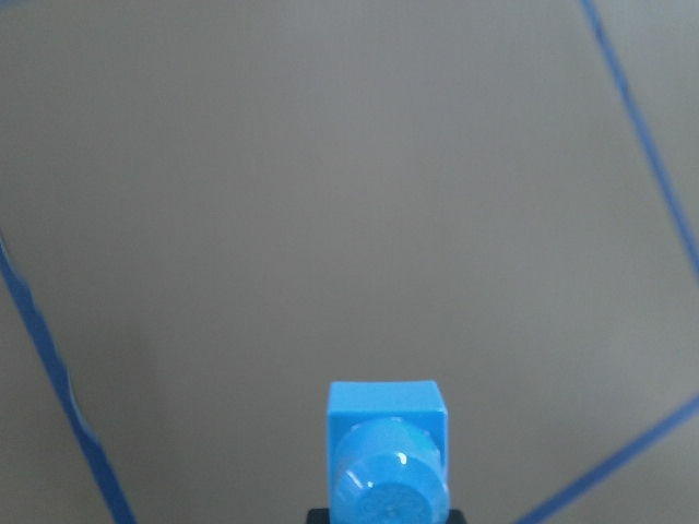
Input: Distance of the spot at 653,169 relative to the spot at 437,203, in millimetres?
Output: 175mm
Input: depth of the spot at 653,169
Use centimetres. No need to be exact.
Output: 37cm
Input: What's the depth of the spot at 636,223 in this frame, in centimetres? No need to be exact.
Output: 35cm
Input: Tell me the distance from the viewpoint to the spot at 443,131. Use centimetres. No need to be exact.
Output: 32cm
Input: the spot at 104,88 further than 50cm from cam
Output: No
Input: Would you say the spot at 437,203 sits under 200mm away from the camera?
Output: No
